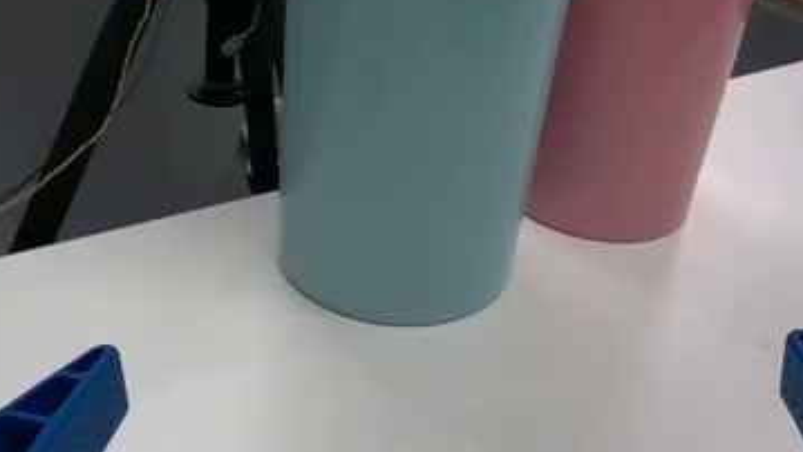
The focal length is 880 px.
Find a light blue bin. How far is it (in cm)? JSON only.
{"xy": [417, 101], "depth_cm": 44.1}
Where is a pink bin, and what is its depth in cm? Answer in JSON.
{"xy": [649, 57], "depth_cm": 55.5}
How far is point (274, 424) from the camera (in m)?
0.422
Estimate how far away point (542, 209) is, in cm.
62.4
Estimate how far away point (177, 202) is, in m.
2.121
